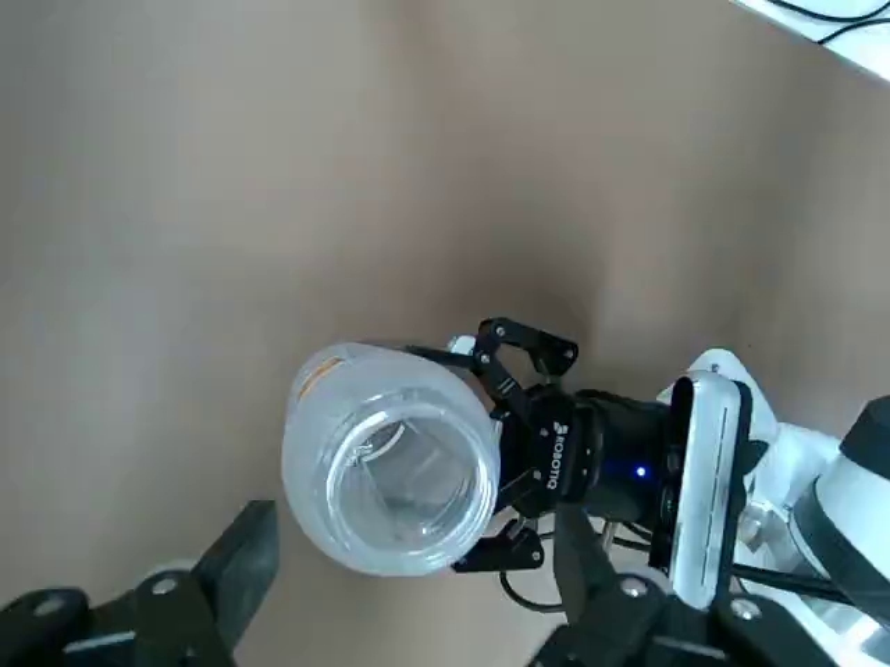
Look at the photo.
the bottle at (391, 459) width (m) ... 0.086
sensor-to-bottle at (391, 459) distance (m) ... 0.253
